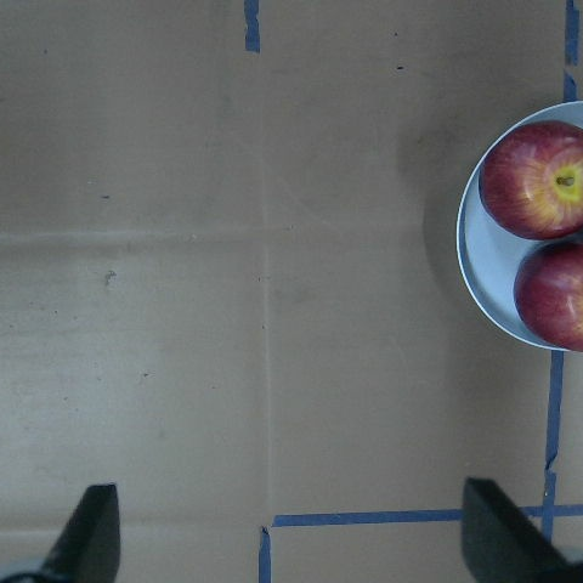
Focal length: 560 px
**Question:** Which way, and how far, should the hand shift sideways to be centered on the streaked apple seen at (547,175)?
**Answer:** 6.9 inches right

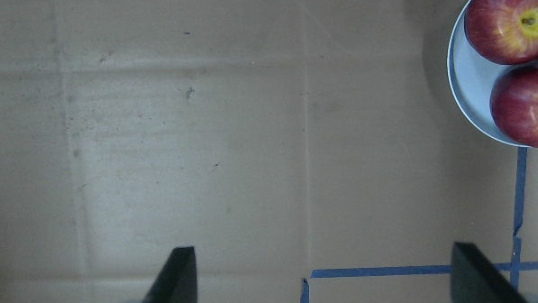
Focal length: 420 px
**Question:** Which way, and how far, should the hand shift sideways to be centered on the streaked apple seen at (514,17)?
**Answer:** 6.9 inches right

